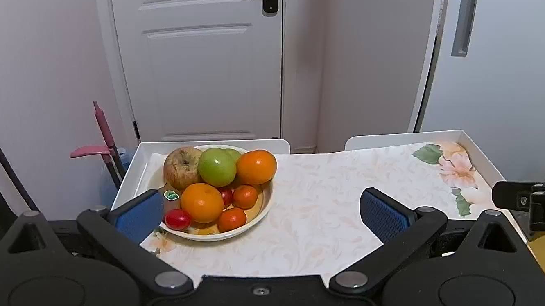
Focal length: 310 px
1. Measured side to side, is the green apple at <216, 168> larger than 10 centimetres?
no
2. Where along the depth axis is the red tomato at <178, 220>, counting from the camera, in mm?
358 millimetres
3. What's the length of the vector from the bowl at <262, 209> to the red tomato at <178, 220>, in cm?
12.2 centimetres
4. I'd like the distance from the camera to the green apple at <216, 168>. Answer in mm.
407 millimetres
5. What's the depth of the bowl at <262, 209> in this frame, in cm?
42.0 centimetres
